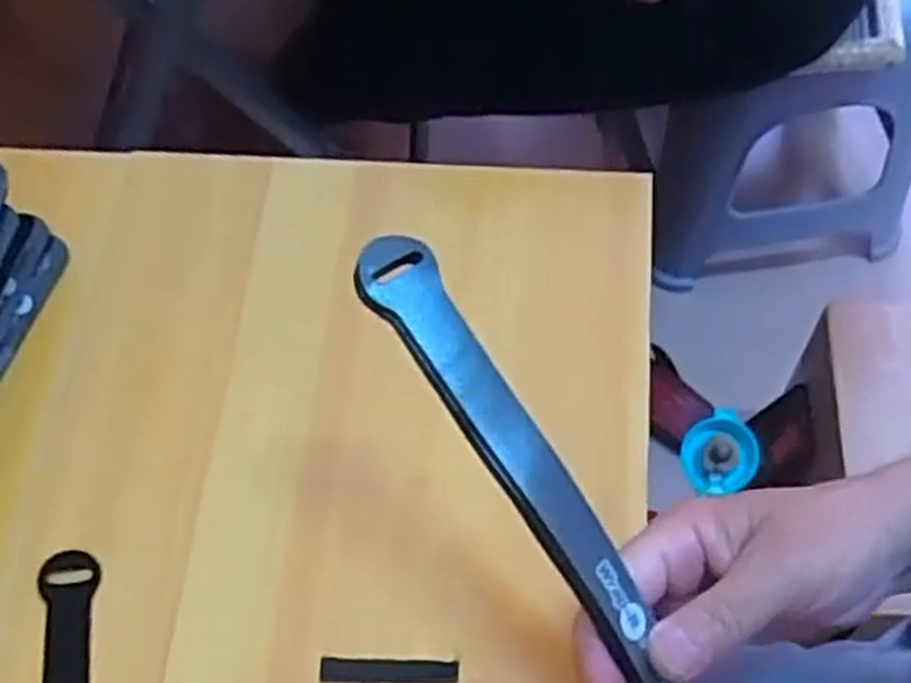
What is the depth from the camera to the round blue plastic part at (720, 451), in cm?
77.0
